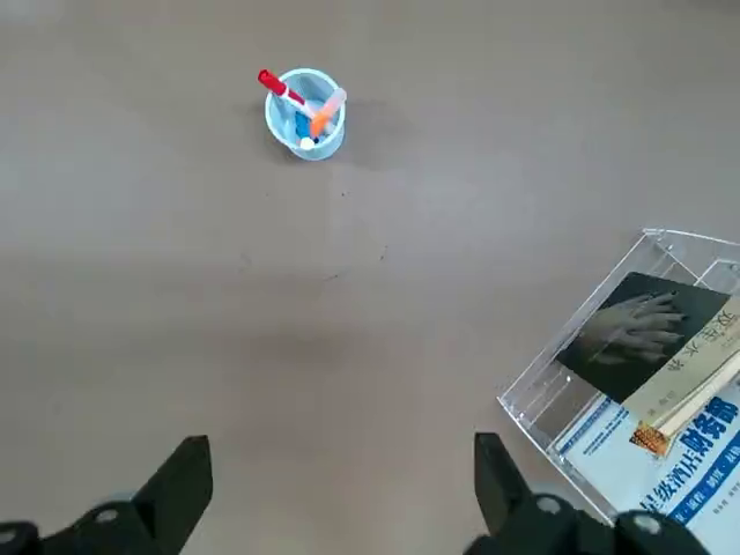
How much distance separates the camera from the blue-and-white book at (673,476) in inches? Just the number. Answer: 16.9
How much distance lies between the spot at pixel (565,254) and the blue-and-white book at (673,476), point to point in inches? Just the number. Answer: 11.6
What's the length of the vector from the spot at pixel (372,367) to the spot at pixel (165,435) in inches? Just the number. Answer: 12.5
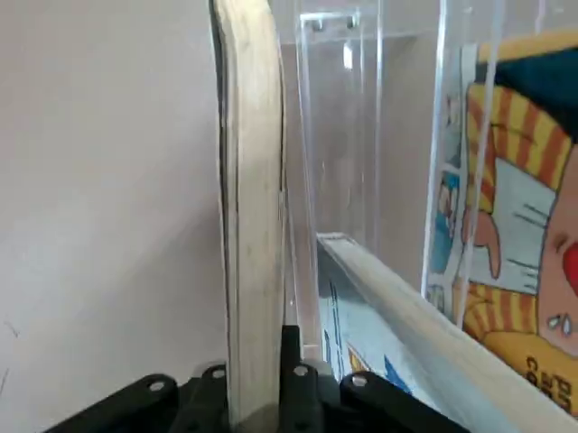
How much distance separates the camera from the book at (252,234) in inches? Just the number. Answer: 3.2
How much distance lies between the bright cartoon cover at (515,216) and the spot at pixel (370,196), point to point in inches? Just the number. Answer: 8.5
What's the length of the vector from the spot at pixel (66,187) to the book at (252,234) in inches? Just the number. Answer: 12.1
